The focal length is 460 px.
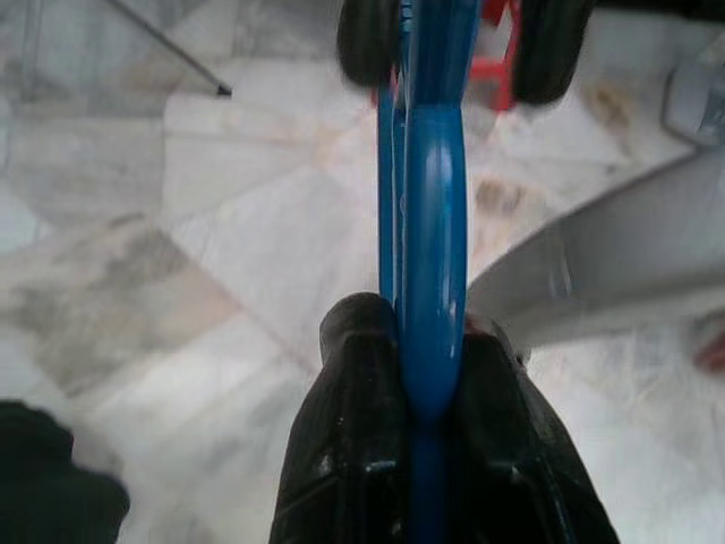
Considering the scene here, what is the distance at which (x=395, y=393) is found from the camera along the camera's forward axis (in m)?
0.06

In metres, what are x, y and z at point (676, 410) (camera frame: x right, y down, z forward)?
(0.573, 0.258, 0.843)

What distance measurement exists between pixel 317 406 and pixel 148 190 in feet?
3.21

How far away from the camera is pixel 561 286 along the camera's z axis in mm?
287

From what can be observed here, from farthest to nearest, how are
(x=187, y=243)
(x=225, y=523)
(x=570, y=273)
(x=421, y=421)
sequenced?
(x=187, y=243) > (x=225, y=523) > (x=570, y=273) > (x=421, y=421)

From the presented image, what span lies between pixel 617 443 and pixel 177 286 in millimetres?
848

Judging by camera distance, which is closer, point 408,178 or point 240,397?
point 408,178

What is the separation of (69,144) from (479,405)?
3.710 ft

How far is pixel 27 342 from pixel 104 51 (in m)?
0.69

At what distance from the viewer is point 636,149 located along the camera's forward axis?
41.55 inches

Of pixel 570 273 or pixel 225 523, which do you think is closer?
pixel 570 273

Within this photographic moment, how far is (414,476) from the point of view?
6.6 cm

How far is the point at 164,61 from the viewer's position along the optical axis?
105.5 cm

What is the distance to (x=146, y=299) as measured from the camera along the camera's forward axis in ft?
2.75

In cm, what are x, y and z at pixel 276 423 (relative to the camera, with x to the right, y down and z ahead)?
(-15.0, 25.4, 76.5)

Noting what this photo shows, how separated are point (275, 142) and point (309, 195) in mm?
153

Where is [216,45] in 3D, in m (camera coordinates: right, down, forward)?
(-0.356, -0.536, 1.085)

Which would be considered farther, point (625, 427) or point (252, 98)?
point (252, 98)

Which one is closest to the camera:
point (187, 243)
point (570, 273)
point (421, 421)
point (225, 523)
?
point (421, 421)

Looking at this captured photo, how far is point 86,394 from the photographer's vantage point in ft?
2.52

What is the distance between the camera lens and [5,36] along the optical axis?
41.49 inches

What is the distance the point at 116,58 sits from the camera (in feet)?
3.45

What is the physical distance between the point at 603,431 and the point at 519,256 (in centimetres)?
66.2
